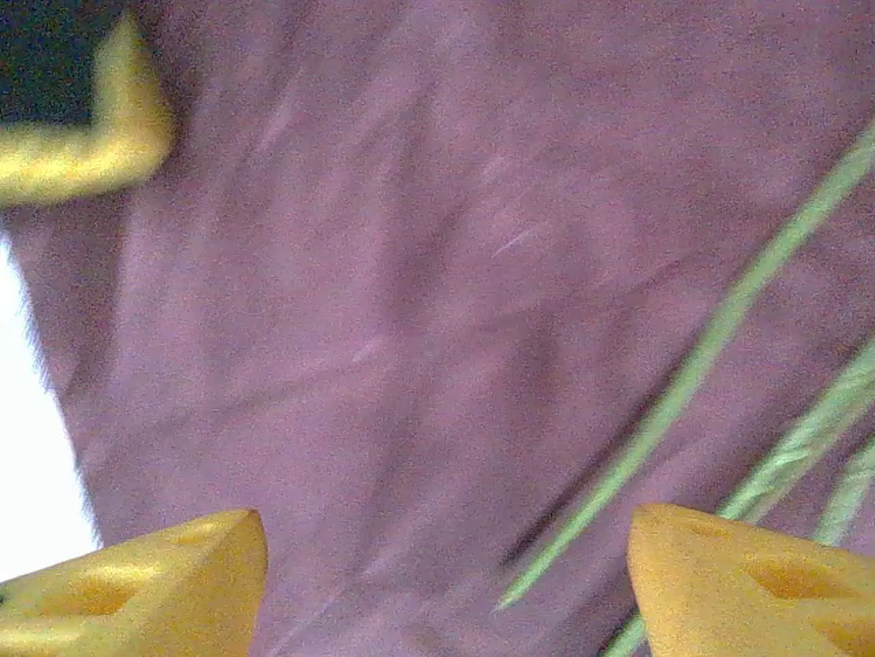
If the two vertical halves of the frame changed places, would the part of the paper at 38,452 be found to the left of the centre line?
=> No.
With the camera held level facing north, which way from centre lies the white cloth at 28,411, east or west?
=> West.
